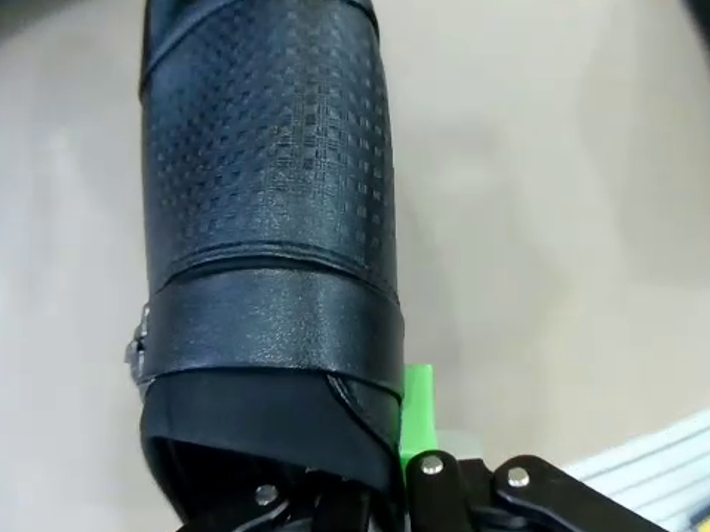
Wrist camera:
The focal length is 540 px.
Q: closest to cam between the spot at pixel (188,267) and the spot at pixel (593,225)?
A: spot at pixel (188,267)
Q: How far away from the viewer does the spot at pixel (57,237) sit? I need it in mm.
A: 285
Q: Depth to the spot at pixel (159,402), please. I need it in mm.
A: 110
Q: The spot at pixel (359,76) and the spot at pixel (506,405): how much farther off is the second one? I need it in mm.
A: 165
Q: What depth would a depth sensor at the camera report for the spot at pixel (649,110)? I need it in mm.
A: 263
